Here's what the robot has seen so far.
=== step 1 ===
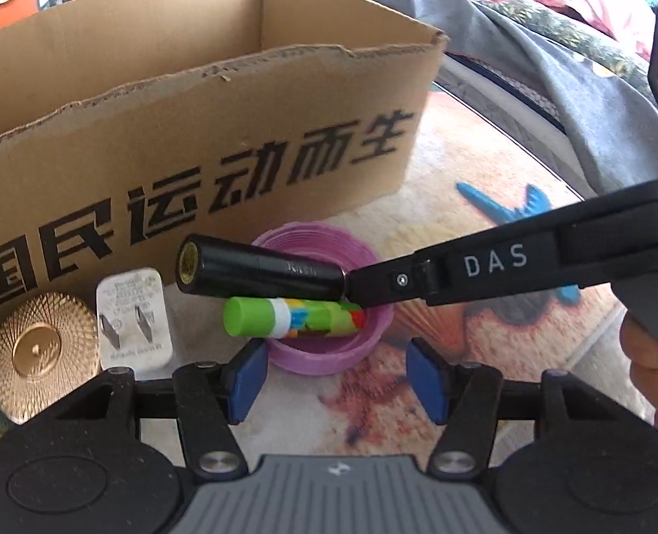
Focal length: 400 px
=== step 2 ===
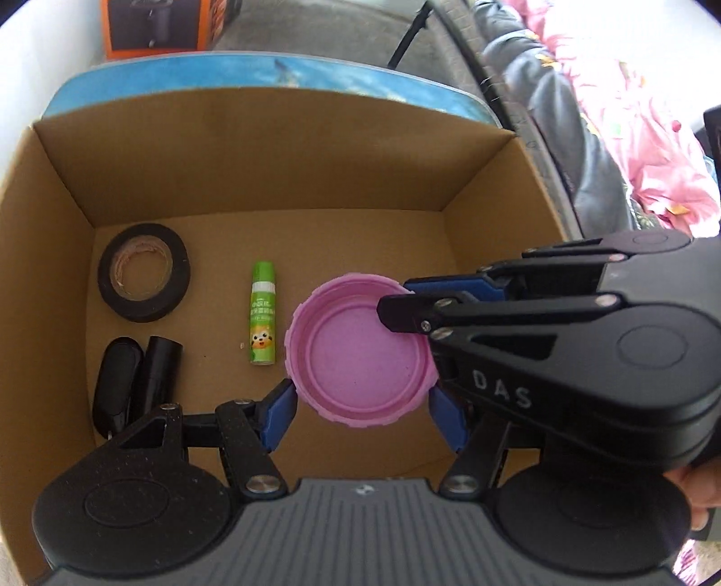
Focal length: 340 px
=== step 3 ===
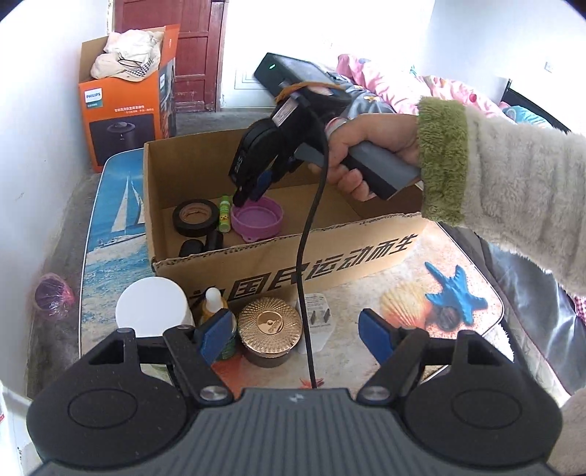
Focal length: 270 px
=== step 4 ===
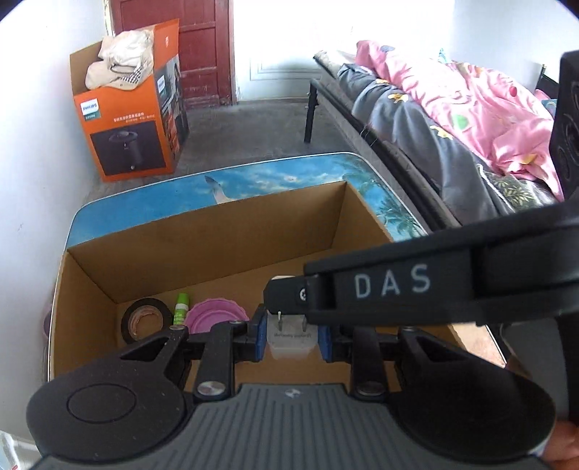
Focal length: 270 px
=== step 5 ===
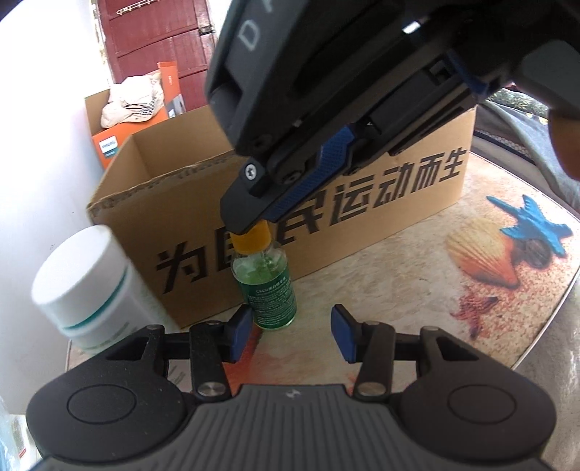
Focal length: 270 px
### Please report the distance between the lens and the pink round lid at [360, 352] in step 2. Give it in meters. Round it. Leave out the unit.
0.14

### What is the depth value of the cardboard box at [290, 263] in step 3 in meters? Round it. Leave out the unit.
0.24

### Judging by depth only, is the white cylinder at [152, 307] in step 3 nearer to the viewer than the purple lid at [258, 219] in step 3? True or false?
True

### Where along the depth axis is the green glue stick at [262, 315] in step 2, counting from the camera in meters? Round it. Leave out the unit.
0.20

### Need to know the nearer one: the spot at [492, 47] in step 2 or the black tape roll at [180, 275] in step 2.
black tape roll at [180, 275] in step 2

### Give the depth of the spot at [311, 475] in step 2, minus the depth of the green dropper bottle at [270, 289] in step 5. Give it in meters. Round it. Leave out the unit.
0.06

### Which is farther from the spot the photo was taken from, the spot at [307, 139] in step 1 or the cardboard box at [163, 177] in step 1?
spot at [307, 139] in step 1

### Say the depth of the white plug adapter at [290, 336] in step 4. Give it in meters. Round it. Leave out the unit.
0.13

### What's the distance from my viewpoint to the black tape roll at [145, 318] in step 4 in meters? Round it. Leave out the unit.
0.27

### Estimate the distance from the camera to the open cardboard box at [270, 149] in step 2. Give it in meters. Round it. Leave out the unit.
0.19

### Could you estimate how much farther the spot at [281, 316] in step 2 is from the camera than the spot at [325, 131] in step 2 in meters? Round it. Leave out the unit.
0.04

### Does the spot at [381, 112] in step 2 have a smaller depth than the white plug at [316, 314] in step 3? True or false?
True

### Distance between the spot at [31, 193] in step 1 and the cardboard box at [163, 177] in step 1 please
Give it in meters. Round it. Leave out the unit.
0.05

